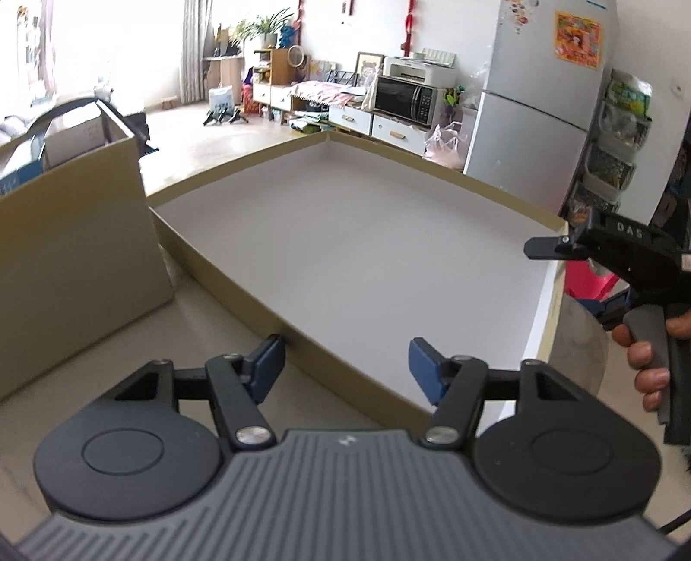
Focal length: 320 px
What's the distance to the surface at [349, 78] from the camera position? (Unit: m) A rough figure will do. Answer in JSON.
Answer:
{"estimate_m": 2.4}
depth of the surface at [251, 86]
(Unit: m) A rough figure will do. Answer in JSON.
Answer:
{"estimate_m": 3.0}
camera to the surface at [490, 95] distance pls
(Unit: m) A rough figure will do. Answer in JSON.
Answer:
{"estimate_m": 1.2}
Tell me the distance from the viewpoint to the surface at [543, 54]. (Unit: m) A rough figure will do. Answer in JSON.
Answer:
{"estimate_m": 0.9}
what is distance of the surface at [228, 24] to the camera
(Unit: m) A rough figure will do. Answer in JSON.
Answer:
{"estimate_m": 3.3}
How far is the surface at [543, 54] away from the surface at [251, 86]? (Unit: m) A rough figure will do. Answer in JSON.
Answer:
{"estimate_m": 3.0}
